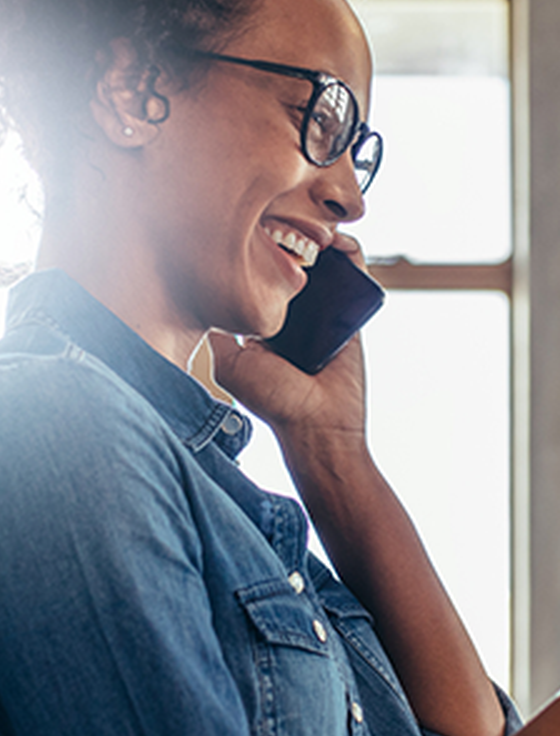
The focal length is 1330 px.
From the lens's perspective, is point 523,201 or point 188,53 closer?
point 188,53

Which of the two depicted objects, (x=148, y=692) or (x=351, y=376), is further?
(x=351, y=376)

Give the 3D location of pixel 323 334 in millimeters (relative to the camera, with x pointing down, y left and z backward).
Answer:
(-32, -41, -1237)

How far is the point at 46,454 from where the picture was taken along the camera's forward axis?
2.18ft

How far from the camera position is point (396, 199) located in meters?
3.32

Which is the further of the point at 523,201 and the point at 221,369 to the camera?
the point at 523,201

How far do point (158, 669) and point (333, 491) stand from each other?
55 centimetres

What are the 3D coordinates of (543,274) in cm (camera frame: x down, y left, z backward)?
(-23, -63, -315)

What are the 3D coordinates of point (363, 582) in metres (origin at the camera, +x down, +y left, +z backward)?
(0.18, -0.07, -1.11)

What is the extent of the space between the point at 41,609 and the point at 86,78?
428 millimetres

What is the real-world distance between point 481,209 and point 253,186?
8.08ft

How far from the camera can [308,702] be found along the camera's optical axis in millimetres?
758

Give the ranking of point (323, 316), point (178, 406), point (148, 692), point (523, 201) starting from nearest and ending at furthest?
point (148, 692)
point (178, 406)
point (323, 316)
point (523, 201)

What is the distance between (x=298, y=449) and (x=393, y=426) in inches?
81.6

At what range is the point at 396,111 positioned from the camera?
132 inches

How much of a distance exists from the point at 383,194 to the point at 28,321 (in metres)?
2.53

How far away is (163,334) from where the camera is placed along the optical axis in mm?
930

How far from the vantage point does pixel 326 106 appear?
96 centimetres

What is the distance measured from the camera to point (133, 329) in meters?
0.91

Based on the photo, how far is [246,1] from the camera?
0.97 metres

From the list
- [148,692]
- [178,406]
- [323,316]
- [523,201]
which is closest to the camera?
[148,692]

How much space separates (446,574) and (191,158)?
95.3 inches

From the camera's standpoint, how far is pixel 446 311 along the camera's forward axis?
328 centimetres
